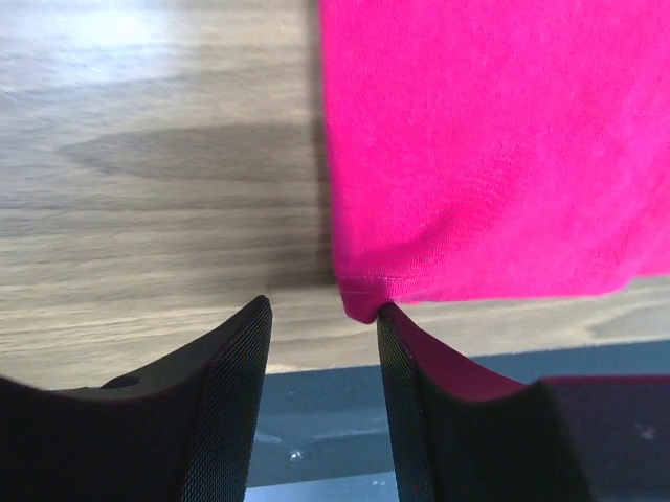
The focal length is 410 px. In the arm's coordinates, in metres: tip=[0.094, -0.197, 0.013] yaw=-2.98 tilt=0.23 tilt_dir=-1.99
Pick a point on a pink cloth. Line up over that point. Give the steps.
Pink cloth: pixel (498, 130)
Where the gripper would land: (320, 288)
Offset right in the picture ≈ 0.052 m
Offset up in the picture ≈ 0.062 m
Picture right, in the arm's axes = (cos(yaw), sin(yaw)) = (cos(-2.98), sin(-2.98)) = (-0.987, -0.161)
Picture up, in the arm's axes = (-sin(yaw), cos(yaw)) = (0.161, -0.987)
Move = offset right · picture right + offset up · picture up = 0.052 · (-0.987, -0.161) + 0.062 · (0.161, -0.987) = (-0.041, -0.070) m
Goal = tip + move = (0.094, -0.197) + (-0.041, -0.070) = (0.053, -0.267) m
Distance to move = √((-0.041)² + (-0.070)²) = 0.081 m
Lined up already (within 0.02 m)? 0.081 ≥ 0.02, so no
